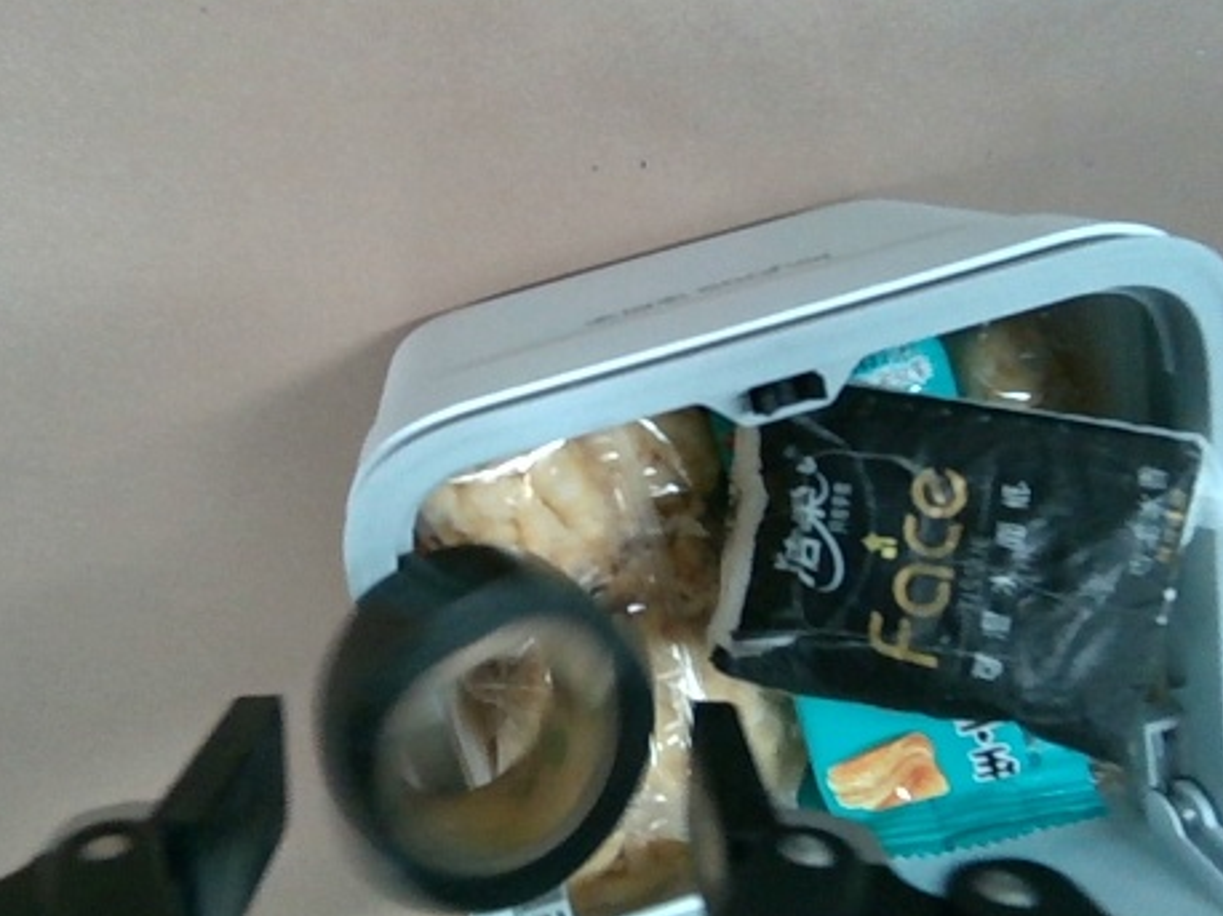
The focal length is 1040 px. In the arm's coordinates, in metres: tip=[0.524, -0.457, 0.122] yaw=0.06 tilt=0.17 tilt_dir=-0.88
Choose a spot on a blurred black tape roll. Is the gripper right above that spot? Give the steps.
Blurred black tape roll: at (479, 733)
Where the gripper would land: (482, 792)
Gap right in the image ≈ 0.000 m
Gap up in the image ≈ 0.012 m
Image right, in the arm's axes = (cos(yaw), sin(yaw)) = (cos(0.06), sin(0.06)) = (0.998, 0.060)
Image up, in the arm's axes = (-sin(yaw), cos(yaw)) = (-0.060, 0.998)
Move = gap right × image right + gap up × image up = 0.000 × (0.998, 0.060) + 0.012 × (-0.060, 0.998) = (-0.001, 0.012) m
Target = tip + move = (0.524, -0.457) + (-0.001, 0.012) = (0.523, -0.445) m
Length of the move = √((-0.001)² + 0.012²) = 0.012 m
Lined up (within 0.02 m)? 0.012 < 0.02, so yes
